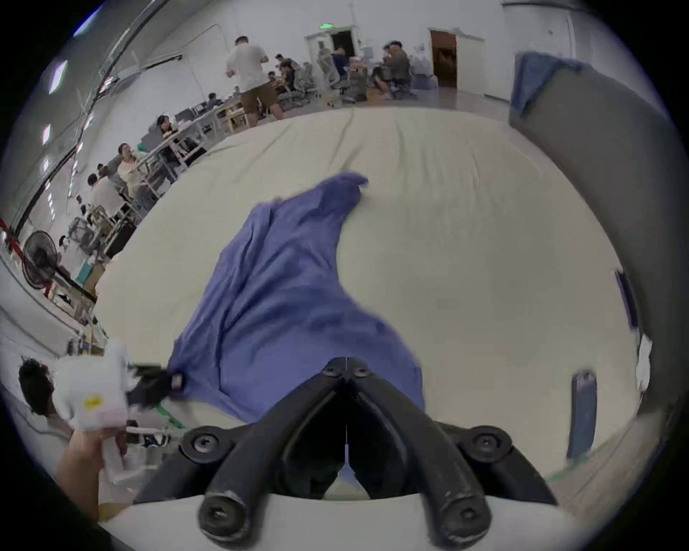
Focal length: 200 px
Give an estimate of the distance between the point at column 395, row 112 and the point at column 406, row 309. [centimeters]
They're about 102.7 centimeters apart.
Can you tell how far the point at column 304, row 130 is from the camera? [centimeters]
Close to 78.3 centimeters.
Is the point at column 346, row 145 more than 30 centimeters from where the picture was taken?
Yes.
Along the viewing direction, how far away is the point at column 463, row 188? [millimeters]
Roughly 402 millimeters.
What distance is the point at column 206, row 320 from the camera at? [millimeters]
The point at column 206, row 320 sits about 307 millimeters away.
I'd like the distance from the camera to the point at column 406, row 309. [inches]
Approximately 11.1 inches.
